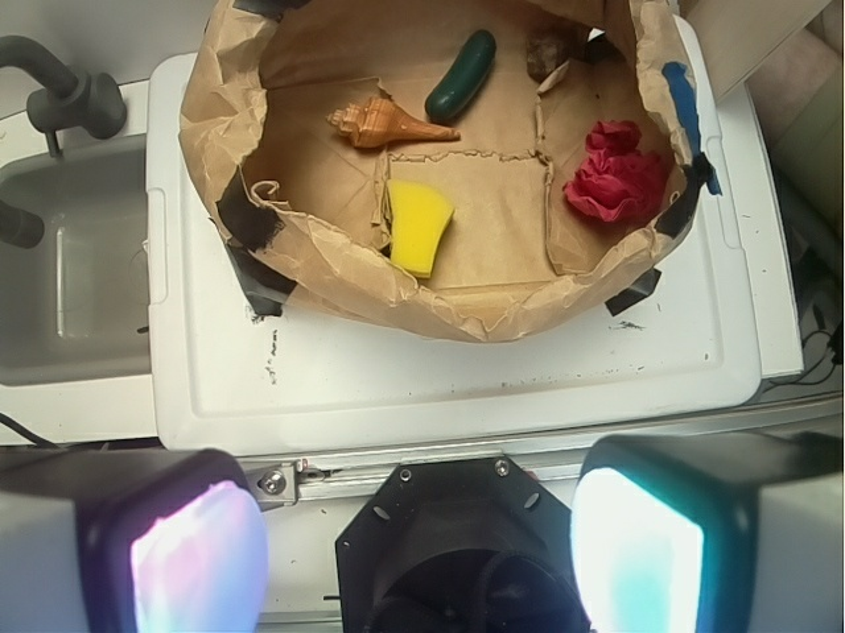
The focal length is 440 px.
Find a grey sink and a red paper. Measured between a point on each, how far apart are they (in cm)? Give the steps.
Grey sink: pixel (66, 265), depth ≈ 37.6 cm
Red paper: pixel (617, 181), depth ≈ 24.7 cm
Difference in the image plane ≈ 43.0 cm
Depth difference = 37.6 − 24.7 = 12.9 cm
Distance = √(difference in the image plane² + depth difference²) = √(43.0² + 12.9²) = 44.9 cm
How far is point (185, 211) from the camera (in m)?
0.299
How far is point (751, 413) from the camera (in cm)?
26.9
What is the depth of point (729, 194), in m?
0.286
